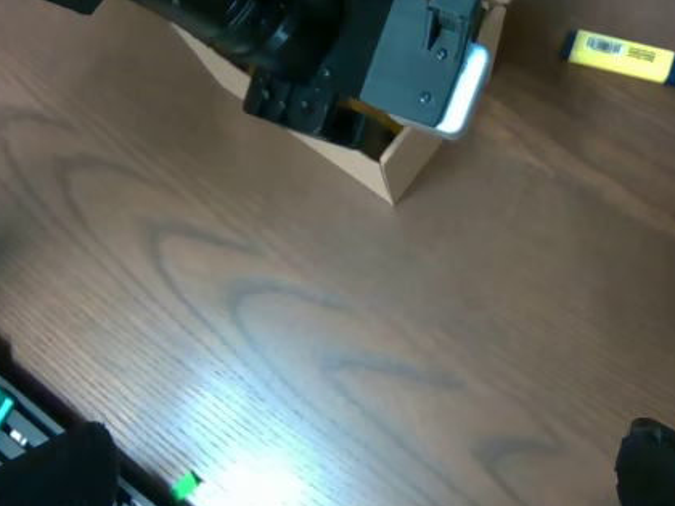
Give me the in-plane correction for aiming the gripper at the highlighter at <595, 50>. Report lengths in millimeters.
184 millimetres right; 61 millimetres up
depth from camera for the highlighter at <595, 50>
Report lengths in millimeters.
410 millimetres
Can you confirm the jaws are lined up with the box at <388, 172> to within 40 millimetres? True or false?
True
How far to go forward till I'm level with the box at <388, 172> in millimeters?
280 millimetres
